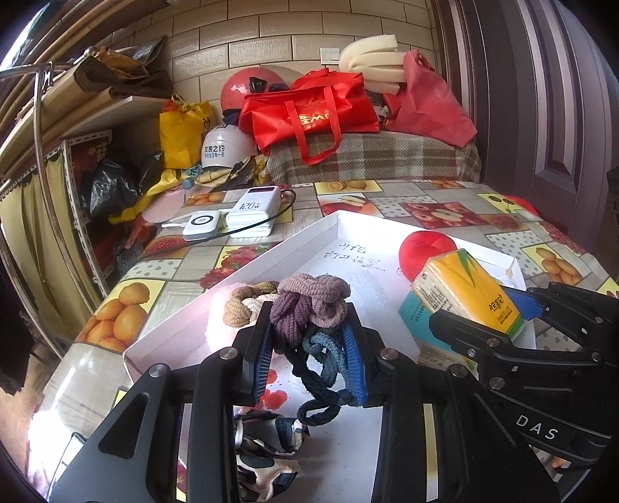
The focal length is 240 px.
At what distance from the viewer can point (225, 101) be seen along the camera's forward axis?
669mm

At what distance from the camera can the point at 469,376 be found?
0.058 metres

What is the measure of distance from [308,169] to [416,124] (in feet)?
1.237

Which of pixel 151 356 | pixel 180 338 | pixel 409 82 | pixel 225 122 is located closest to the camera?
pixel 151 356

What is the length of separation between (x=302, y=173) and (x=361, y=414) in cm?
65.7

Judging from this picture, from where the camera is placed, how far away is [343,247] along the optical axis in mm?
300

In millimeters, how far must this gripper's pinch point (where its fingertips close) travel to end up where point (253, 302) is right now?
35

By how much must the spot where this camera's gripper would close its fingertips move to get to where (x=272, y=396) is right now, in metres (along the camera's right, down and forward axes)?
(-0.023, 0.062, 0.009)

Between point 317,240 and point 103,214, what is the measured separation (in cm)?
87.3

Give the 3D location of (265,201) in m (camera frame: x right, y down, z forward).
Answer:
(-0.066, -0.085, 0.378)

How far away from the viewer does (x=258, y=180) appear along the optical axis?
0.740 meters

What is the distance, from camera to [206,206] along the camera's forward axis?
483mm

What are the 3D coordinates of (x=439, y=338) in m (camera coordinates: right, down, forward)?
(0.074, 0.047, 0.112)

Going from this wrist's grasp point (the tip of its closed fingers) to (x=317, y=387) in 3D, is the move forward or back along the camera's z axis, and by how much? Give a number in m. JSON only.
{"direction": "back", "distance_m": 0.036}

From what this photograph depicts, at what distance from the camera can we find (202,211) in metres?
0.426

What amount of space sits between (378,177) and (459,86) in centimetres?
56.5

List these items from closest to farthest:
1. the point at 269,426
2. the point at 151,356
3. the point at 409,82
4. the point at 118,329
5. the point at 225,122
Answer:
the point at 269,426 < the point at 151,356 < the point at 118,329 < the point at 409,82 < the point at 225,122

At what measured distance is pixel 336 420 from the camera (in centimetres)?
12.2

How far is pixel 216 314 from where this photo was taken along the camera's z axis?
15.5cm

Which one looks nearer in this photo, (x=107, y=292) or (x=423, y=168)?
(x=423, y=168)

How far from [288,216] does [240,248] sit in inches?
4.86

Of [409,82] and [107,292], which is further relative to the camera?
[107,292]

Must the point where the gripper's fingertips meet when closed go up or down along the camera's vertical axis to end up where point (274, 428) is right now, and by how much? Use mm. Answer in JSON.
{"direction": "down", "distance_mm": 69}

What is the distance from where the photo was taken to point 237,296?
15.2cm

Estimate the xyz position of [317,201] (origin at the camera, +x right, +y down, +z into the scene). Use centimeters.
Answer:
(2.2, -10.5, 47.6)

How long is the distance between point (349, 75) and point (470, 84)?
49.0cm
